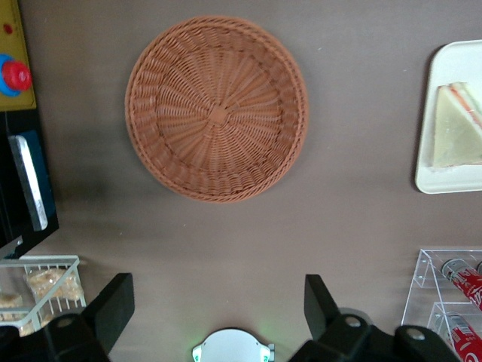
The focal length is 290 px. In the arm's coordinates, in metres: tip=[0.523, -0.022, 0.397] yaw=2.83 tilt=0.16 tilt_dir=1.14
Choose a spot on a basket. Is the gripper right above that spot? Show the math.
Basket: at (217, 119)
Spot straight below the gripper: (238, 146)
Error right in the image: about -0.037 m
Error up in the image: about 0.048 m
Image right, in the arm's axes = (cos(yaw), sin(yaw)) = (cos(2.83), sin(2.83)) = (-0.952, 0.307)
Image up, in the arm's axes = (-sin(yaw), cos(yaw)) = (-0.307, -0.952)
Move = error right * image right + error up * image up = -0.037 * (-0.952, 0.307) + 0.048 * (-0.307, -0.952) = (0.020, -0.057) m
Goal = tip + move = (0.523, -0.022) + (0.020, -0.057) = (0.543, -0.079) m
Distance to move = sqrt(0.020^2 + (-0.057)^2) = 0.060 m
Lined up (within 0.02 m)? 0.060 >= 0.02, so no
